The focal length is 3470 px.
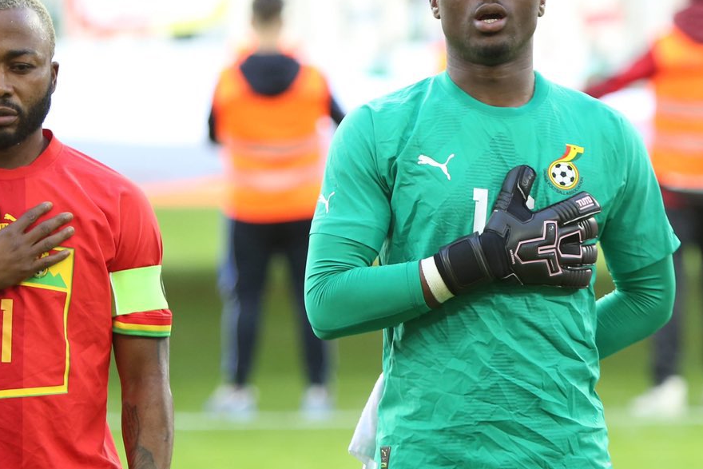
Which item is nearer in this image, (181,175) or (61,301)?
(61,301)

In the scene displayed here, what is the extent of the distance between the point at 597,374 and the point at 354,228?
0.55 metres

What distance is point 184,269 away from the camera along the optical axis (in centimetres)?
3087

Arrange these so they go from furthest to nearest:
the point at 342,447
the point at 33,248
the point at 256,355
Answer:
the point at 256,355 > the point at 342,447 > the point at 33,248

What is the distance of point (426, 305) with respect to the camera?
6.29 m

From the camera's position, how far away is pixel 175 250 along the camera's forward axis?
33486 millimetres

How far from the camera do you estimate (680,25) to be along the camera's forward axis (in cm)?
2003

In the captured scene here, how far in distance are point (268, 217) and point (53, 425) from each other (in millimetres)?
13124

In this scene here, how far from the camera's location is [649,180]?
6889 mm

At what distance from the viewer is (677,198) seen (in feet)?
65.5

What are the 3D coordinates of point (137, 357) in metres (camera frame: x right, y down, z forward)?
(-0.40, 0.23, 6.54)

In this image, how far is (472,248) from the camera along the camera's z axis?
6207 millimetres

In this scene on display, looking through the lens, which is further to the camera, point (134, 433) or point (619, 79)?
point (619, 79)

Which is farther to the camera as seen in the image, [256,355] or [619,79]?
[256,355]

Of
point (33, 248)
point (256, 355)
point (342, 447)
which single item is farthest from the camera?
point (256, 355)

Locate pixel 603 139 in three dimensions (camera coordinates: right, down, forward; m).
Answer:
(0.49, -0.18, 6.70)

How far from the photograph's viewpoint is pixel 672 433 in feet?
63.3

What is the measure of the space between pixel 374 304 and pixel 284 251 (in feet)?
44.5

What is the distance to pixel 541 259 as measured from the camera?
6223 mm

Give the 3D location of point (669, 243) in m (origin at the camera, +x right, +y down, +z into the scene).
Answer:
(0.65, 0.02, 7.06)

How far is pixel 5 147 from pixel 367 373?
16.4m

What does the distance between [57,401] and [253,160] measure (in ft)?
42.9

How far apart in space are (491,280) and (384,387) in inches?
20.4
